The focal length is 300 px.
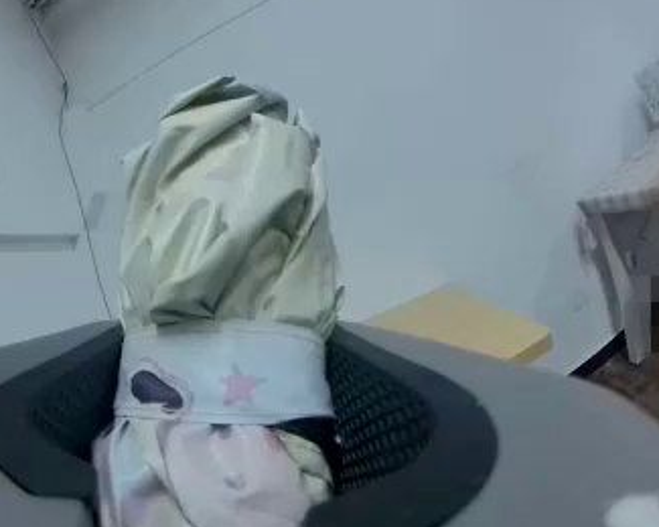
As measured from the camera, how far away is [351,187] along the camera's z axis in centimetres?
111.1

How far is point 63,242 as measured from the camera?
0.946 m

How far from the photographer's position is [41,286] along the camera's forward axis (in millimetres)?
807

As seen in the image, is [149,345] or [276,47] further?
[276,47]

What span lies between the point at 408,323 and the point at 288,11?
127.6 centimetres

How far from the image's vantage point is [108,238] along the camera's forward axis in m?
1.113

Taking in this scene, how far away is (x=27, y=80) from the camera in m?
0.757

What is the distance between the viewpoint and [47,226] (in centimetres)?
83.6

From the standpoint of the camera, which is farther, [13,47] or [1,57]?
[13,47]

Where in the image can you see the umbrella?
[226,230]

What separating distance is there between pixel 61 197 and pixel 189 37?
3.075ft

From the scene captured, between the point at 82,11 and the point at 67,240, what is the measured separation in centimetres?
137.1

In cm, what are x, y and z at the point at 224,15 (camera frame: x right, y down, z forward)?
(-40.3, -108.4, 99.5)

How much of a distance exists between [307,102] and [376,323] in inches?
32.83

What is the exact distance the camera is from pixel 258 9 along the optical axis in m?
1.000

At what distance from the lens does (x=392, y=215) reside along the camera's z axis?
112.4 cm

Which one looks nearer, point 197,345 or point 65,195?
point 197,345

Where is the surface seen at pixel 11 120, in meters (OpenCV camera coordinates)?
(-1.240, -0.500, 0.680)
